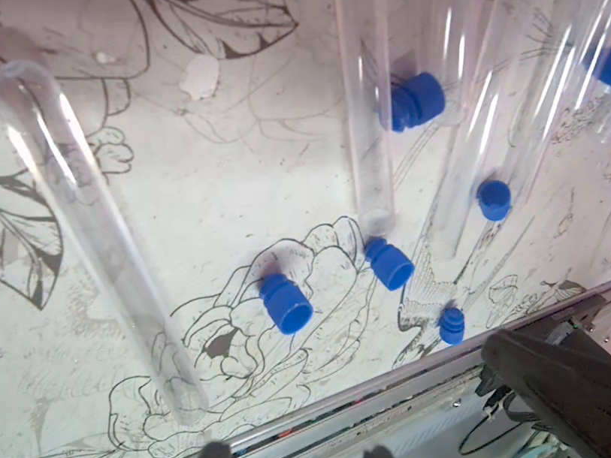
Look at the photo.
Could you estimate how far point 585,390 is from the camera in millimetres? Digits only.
136

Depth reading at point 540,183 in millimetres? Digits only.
305

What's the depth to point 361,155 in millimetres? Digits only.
187

